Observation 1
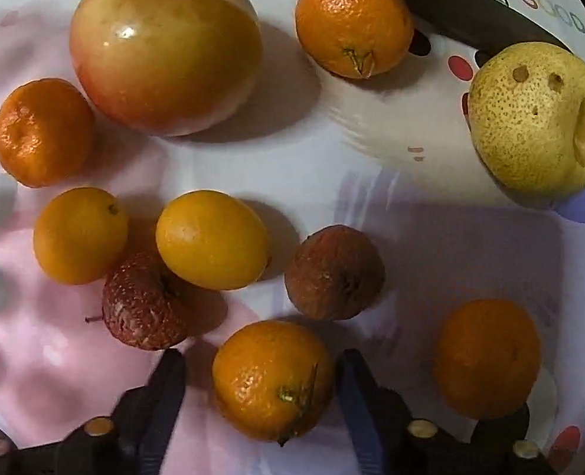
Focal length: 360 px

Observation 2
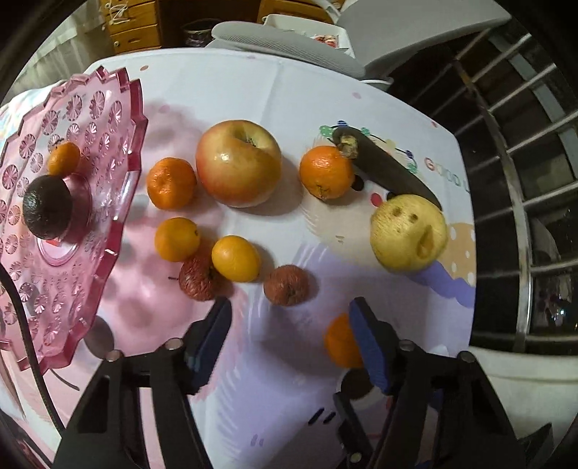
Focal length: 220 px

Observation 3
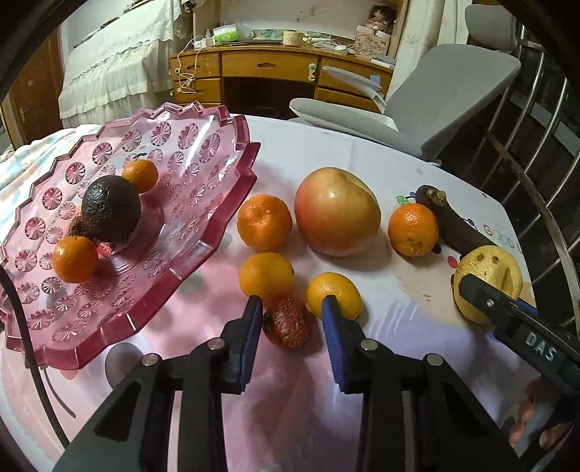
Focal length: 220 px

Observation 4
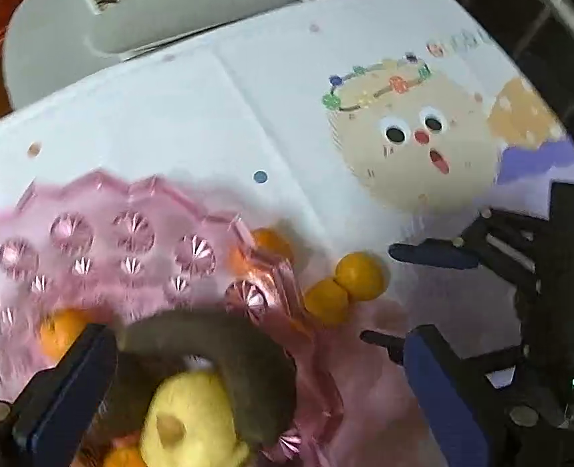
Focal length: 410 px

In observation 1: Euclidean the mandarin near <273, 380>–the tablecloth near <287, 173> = 7.1cm
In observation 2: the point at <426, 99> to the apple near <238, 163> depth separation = 35.8cm
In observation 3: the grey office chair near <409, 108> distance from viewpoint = 47.9cm
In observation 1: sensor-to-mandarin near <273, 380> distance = 9.2cm
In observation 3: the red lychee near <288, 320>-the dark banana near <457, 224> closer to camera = The red lychee
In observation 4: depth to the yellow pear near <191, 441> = 18.4cm
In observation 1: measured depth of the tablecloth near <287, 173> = 12.9cm
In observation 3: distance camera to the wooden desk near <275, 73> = 81.7cm
